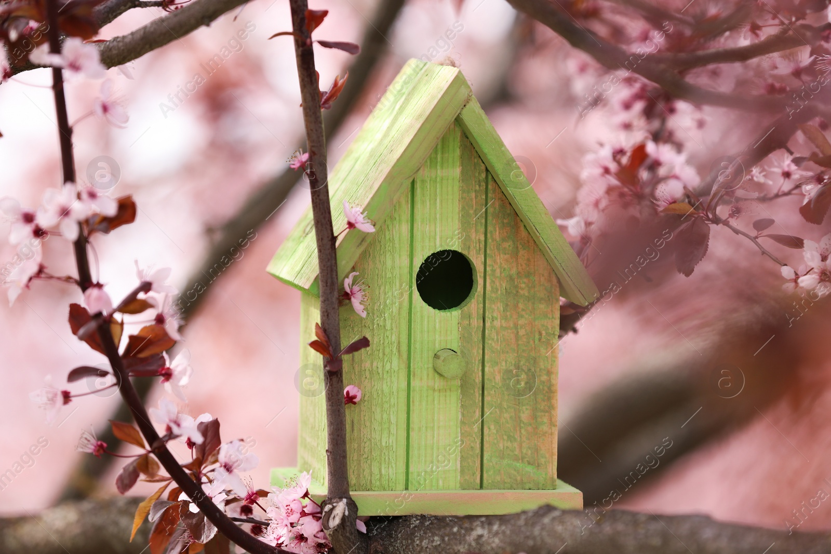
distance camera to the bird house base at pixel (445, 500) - 18.8 inches
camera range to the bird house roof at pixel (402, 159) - 18.4 inches
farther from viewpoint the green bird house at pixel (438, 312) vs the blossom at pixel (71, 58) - the green bird house
